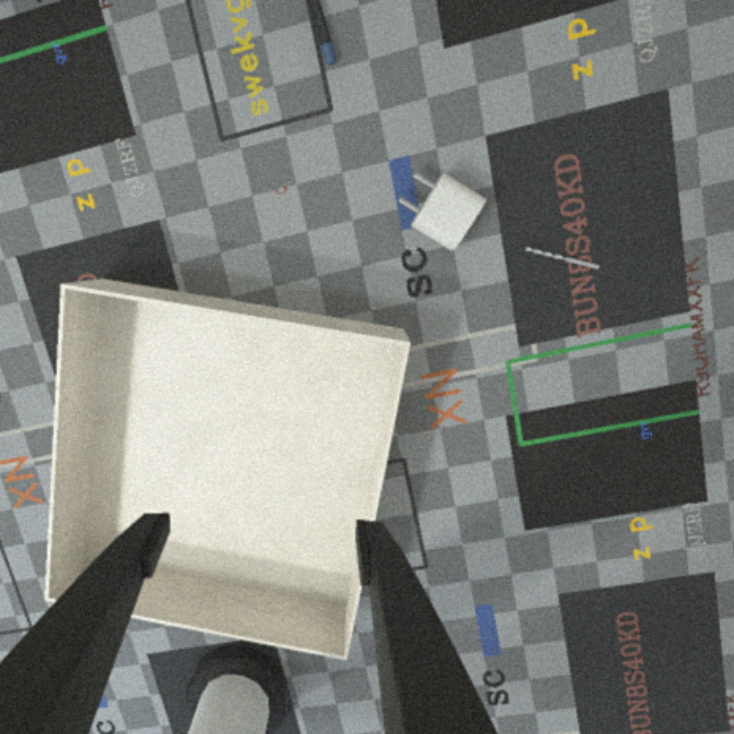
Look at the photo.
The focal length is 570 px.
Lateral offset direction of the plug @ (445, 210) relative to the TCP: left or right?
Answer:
right
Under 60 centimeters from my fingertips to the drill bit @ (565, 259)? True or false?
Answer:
true
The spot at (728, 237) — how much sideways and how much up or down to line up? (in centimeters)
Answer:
right 30.3 centimeters; up 4.4 centimeters
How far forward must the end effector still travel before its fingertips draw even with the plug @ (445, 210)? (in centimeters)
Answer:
roughly 28.1 centimeters
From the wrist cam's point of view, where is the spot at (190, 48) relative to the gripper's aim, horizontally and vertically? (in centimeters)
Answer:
left 7.5 centimeters; up 16.9 centimeters
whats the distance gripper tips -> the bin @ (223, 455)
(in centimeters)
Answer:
roughly 32.8 centimeters
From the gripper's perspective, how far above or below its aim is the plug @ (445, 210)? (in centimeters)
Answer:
up 6.2 centimeters
